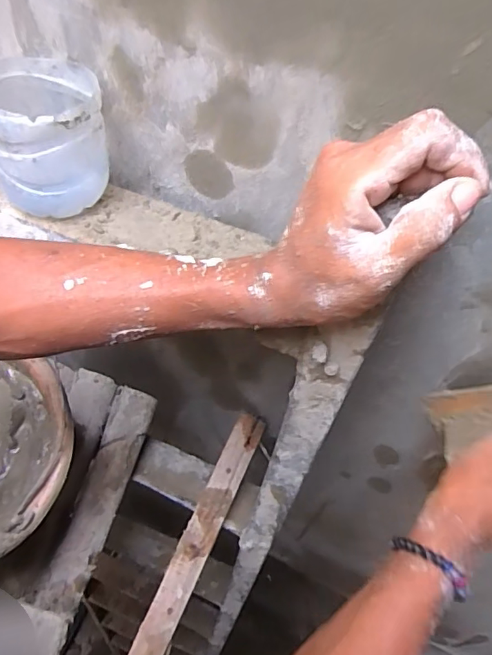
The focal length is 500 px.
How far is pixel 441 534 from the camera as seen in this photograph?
13.44 inches

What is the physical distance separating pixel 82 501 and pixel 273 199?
17.36 inches

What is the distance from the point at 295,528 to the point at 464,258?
879 mm

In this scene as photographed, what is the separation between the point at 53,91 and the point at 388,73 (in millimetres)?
247

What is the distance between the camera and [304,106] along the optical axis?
1.105 ft

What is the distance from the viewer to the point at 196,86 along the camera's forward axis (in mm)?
356

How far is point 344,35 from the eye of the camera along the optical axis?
0.30m

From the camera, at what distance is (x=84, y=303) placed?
294 mm

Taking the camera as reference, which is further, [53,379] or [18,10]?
[53,379]

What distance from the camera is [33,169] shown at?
0.35 m

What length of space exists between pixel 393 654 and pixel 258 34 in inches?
14.85

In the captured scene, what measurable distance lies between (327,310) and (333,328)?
68 millimetres

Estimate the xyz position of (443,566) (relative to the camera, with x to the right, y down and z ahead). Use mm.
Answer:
(127, 156, 325)

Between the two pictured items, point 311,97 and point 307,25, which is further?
point 311,97

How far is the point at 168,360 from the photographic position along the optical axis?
69.8 centimetres

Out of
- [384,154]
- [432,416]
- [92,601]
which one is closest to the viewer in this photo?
[384,154]

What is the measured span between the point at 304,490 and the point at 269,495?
13.93 inches

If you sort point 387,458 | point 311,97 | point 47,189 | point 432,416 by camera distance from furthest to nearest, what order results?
1. point 387,458
2. point 432,416
3. point 47,189
4. point 311,97

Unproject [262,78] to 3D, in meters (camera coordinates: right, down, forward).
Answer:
(0.007, -0.149, 0.334)

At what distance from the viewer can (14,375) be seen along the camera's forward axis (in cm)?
54.6

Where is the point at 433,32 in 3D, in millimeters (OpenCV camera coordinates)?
(89, -141, 281)

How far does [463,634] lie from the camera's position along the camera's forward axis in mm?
1134
